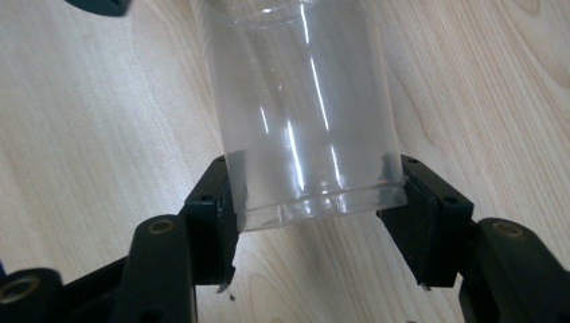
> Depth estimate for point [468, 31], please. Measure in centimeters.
17.8 cm.
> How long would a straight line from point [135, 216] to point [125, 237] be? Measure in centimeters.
1.4 cm.
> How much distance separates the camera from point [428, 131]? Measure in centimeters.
17.7 cm.
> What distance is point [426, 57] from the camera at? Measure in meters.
0.177 m.
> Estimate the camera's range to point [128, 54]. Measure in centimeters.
16.7 cm.
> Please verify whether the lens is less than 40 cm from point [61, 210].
Yes.
